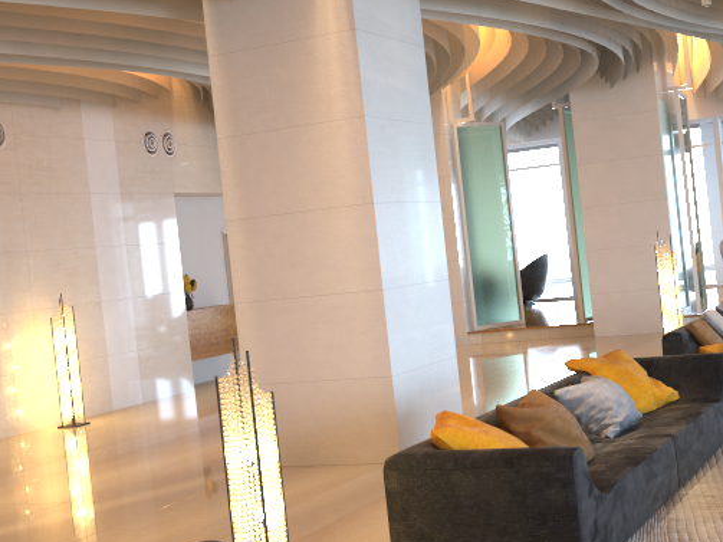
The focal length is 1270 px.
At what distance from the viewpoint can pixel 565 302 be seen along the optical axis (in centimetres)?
2500

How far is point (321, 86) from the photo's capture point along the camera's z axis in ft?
30.4

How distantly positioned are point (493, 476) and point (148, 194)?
11.4 meters

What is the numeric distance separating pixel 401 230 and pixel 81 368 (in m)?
6.52

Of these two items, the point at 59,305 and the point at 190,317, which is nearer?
the point at 59,305

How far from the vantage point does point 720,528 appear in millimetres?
6096

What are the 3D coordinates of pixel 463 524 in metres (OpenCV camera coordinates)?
(0.45, 1.11, 5.57)

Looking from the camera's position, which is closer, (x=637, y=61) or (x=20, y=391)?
(x=20, y=391)

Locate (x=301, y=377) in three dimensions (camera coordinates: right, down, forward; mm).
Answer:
(-445, 787, 9457)

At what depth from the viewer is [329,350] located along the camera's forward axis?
9338 millimetres

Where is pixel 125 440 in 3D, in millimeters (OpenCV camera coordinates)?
(-2239, 1613, 12208)

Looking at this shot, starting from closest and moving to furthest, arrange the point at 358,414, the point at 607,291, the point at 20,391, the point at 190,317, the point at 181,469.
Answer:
the point at 358,414, the point at 181,469, the point at 20,391, the point at 190,317, the point at 607,291

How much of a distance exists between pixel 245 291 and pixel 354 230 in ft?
3.38

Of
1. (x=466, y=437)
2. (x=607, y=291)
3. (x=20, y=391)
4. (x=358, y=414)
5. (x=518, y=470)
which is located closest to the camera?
(x=518, y=470)

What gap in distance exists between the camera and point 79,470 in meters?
10.5

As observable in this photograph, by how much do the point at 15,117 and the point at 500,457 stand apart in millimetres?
10056

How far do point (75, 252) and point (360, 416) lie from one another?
21.8 ft

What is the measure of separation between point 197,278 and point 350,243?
9089 mm

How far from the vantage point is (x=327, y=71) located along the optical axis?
9228 millimetres

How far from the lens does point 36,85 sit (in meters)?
14.2

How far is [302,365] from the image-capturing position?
945 cm

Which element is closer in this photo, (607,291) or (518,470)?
(518,470)

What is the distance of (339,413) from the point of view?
367 inches
